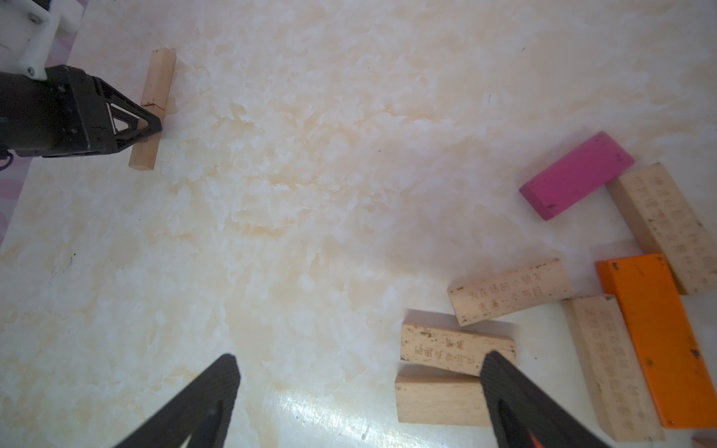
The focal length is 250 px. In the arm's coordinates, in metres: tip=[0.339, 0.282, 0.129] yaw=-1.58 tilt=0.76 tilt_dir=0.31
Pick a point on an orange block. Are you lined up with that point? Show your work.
Orange block: at (636, 277)
Spot straight below the gripper: (398, 329)
Offset right in the picture ~ 0.151 m
Offset up in the picture ~ 0.036 m
Picture right, in the arm's axes = (cos(yaw), sin(yaw)) = (cos(-1.58), sin(-1.58)) = (-0.009, -1.000)
Picture up, in the arm's axes = (-sin(yaw), cos(yaw)) = (1.000, -0.009)
Move = offset right * picture right + offset up * picture up = 0.151 * (-0.009, -1.000) + 0.036 * (1.000, -0.009) = (0.035, -0.151) m
Target = tip + move = (0.339, 0.282) + (0.035, -0.151) = (0.374, 0.131) m
Distance to move = sqrt(0.035**2 + (-0.151)**2) = 0.155 m
Lined up (within 0.02 m)? 0.155 >= 0.02, so no
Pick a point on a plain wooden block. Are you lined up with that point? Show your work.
Plain wooden block: at (534, 285)
Spot straight below the gripper: (398, 329)
Offset right in the picture ~ 0.095 m
Offset up in the picture ~ 0.032 m
Picture right, in the arm's axes = (cos(yaw), sin(yaw)) = (cos(-1.58), sin(-1.58)) = (-0.009, -1.000)
Picture up, in the arm's axes = (-sin(yaw), cos(yaw)) = (1.000, -0.009)
Move = offset right * picture right + offset up * picture up = 0.095 * (-0.009, -1.000) + 0.032 * (1.000, -0.009) = (0.031, -0.095) m
Target = tip + move = (0.339, 0.282) + (0.031, -0.095) = (0.370, 0.187) m
Distance to move = sqrt(0.031**2 + (-0.095)**2) = 0.100 m
Lined up (within 0.02 m)? 0.100 >= 0.02, so no
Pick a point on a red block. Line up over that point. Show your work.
Red block: at (598, 161)
Spot straight below the gripper: (398, 329)
Offset right in the picture ~ 0.143 m
Offset up in the picture ~ 0.108 m
Picture right, in the arm's axes = (cos(yaw), sin(yaw)) = (cos(-1.58), sin(-1.58)) = (-0.009, -1.000)
Picture up, in the arm's axes = (-sin(yaw), cos(yaw)) = (1.000, -0.009)
Move = offset right * picture right + offset up * picture up = 0.143 * (-0.009, -1.000) + 0.108 * (1.000, -0.009) = (0.107, -0.144) m
Target = tip + move = (0.339, 0.282) + (0.107, -0.144) = (0.446, 0.138) m
Distance to move = sqrt(0.107**2 + (-0.144)**2) = 0.179 m
Lined up already (within 0.02 m)? 0.179 >= 0.02, so no
